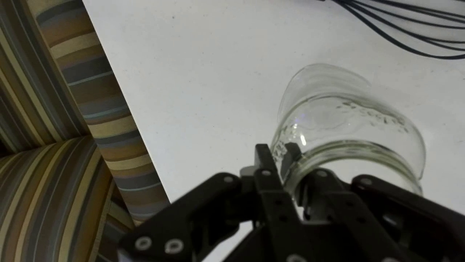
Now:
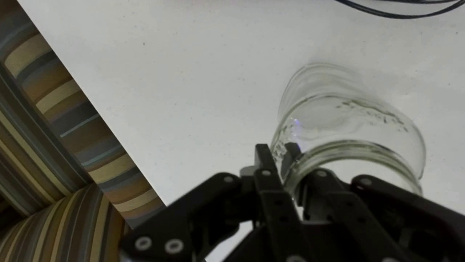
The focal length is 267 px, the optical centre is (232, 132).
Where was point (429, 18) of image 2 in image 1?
[442, 60]
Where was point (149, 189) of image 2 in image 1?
[144, 154]
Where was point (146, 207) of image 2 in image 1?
[137, 170]
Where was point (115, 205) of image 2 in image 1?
[107, 162]
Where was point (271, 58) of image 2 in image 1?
[289, 60]
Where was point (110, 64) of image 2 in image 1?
[136, 29]
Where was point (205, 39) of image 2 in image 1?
[233, 27]
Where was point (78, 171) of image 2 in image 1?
[74, 121]
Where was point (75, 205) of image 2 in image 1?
[65, 153]
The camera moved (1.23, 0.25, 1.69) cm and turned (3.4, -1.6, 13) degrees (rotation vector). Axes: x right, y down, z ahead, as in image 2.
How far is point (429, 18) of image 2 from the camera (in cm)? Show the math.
In image 1: (442, 60)
Lens distortion: small
Without the rotation = (442, 60) rotated by (-3.4, 1.6, -13) degrees = (430, 29)
Shift in y = 29 - 18 = 11 px
Pixels from centre = 29 - 132 = -103 px
Depth = (focal length * move down - pixels from centre * move ahead) / shift = (267 * 0.25 - (-103) * 1.69) / 11 = (66.75 - (-174.07)) / 11 = 240.82 / 11 = 21.9 cm
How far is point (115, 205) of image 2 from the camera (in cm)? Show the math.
In image 1: (107, 162)
Lens distortion: small
Without the rotation = (107, 162) rotated by (-3.4, 1.6, -13) degrees = (126, 204)
Shift in x = 126 - 115 = 11 px
Pixels from centre = 126 - 232 = -106 px
Depth = (focal length * move right - pixels from centre * move ahead) / shift = (267 * 1.23 - (-106) * 1.69) / 11 = (328.41 - (-179.14)) / 11 = 507.55 / 11 = 46.1 cm
